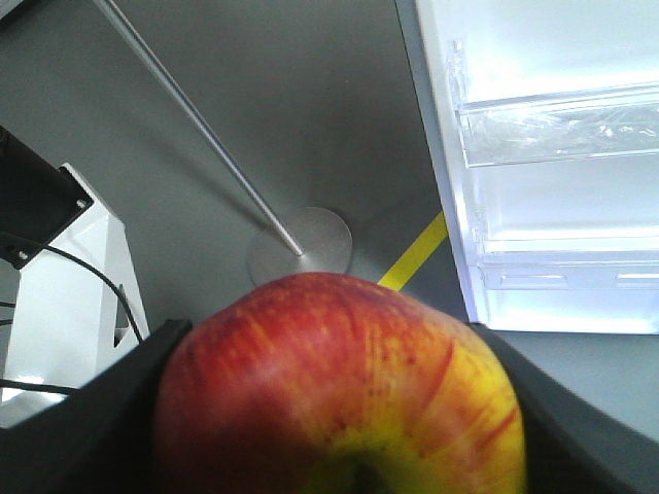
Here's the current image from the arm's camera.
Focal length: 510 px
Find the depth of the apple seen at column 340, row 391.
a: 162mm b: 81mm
b
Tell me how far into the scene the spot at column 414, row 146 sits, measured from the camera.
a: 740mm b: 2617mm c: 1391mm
c
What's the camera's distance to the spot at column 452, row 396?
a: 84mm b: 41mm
a
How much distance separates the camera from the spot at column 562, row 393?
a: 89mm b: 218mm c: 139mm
a
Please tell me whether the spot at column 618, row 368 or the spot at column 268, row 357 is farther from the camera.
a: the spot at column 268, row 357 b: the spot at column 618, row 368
b
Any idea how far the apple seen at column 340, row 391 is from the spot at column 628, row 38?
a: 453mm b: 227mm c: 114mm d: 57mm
a
